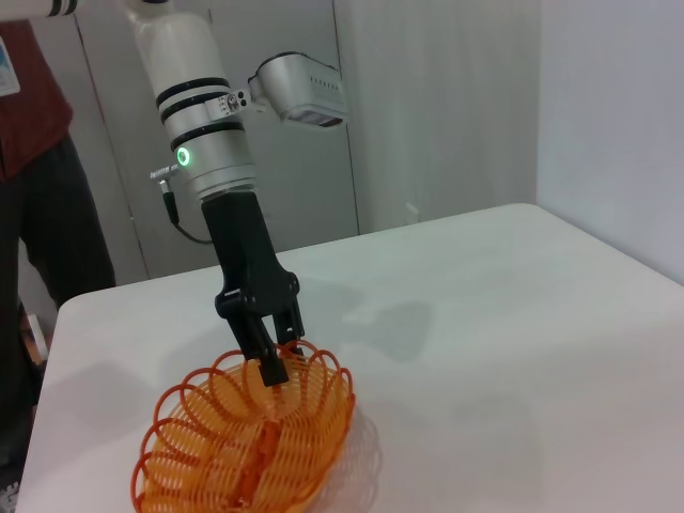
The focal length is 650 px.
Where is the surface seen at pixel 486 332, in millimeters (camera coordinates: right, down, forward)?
(127, 69, 597)

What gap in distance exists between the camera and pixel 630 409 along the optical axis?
488mm

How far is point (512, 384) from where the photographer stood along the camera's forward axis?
0.527m

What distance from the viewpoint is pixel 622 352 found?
55.4 centimetres

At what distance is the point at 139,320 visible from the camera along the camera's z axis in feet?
2.204

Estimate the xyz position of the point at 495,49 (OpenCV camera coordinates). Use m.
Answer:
(0.211, -0.302, 0.943)

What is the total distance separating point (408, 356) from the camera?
57.3 centimetres

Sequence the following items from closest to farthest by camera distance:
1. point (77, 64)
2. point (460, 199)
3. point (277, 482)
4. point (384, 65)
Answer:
point (277, 482) → point (460, 199) → point (384, 65) → point (77, 64)

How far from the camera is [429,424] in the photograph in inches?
19.29

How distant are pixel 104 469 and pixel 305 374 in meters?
0.160

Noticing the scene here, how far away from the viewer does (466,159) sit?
3.660 feet

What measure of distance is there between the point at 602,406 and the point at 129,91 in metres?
1.588

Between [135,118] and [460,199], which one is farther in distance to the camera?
[135,118]

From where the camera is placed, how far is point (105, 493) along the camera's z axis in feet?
1.486

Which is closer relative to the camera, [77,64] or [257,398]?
[257,398]

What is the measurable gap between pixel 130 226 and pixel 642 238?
1561 mm

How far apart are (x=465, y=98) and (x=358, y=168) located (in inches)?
32.97

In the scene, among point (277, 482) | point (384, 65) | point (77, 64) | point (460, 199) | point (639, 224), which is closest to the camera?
point (277, 482)

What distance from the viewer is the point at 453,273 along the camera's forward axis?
2.334 ft

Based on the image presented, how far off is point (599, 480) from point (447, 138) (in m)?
0.840

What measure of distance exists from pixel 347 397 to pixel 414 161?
3.238ft

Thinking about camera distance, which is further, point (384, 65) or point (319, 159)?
point (319, 159)

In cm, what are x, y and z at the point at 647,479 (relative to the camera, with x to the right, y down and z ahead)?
(19.4, 14.4, 42.6)
